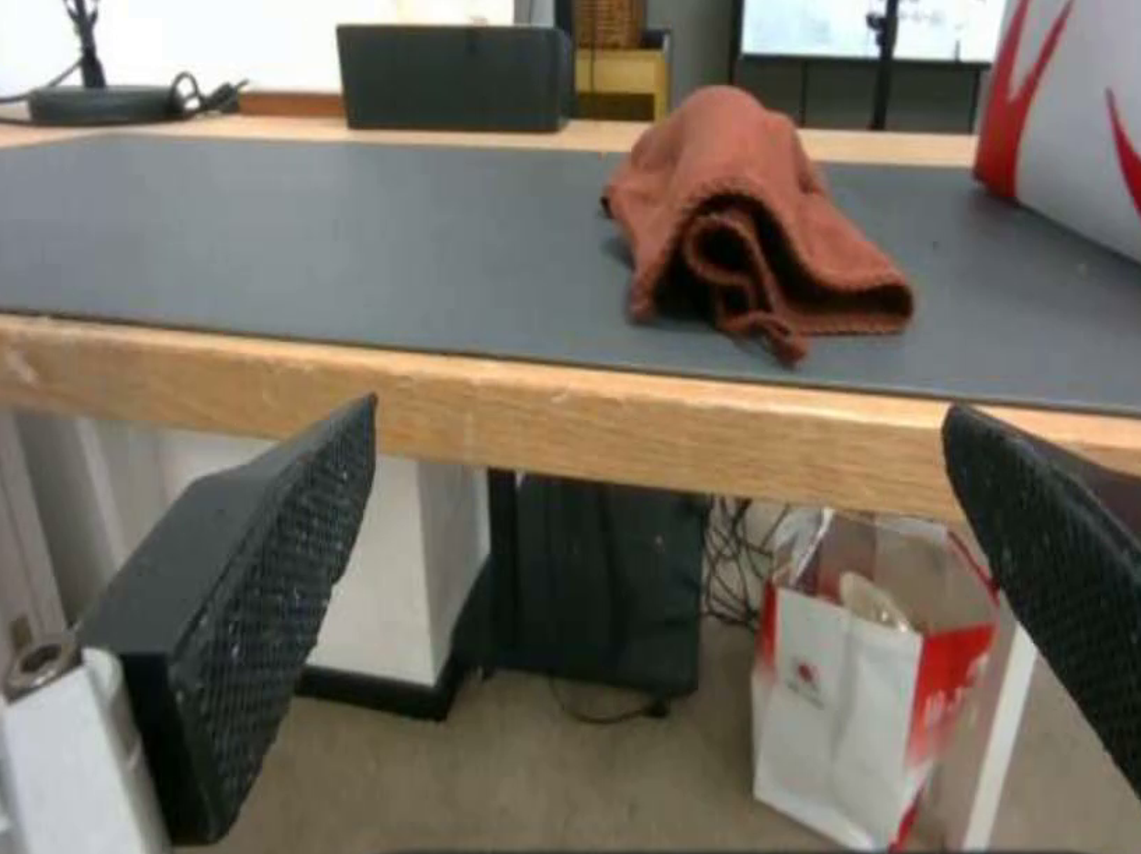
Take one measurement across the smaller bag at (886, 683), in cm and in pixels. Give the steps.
Actual size ≈ 27.6 cm
Edge pixels: (755, 662), (965, 697)
Size in pixels = √((965 - 755)² + (697 - 662)²) = 213 px
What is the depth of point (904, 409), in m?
0.185
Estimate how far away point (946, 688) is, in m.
0.887
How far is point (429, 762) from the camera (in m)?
1.082
